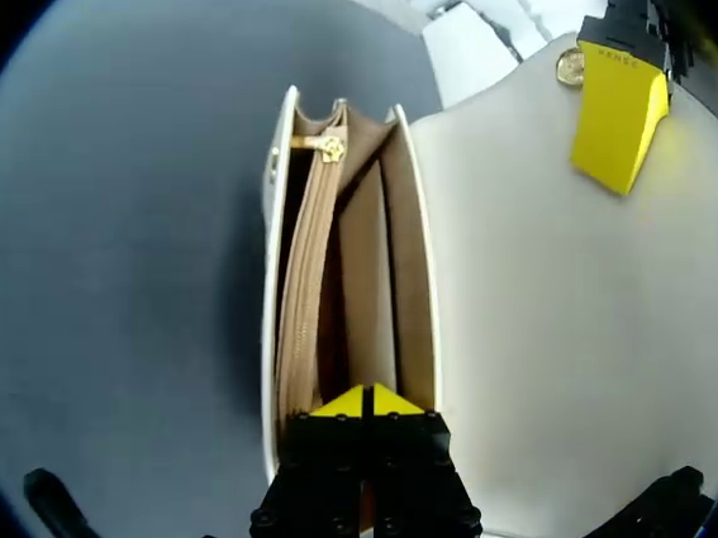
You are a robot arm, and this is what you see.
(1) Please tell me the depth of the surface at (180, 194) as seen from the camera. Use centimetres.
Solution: 16.0 centimetres
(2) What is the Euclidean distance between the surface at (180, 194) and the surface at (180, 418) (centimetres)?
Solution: 15.9 centimetres
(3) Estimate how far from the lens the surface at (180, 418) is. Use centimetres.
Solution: 13.5 centimetres
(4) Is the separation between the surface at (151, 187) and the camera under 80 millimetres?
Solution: No
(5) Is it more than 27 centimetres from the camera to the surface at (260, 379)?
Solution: No
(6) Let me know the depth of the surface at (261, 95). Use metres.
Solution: 0.206 metres
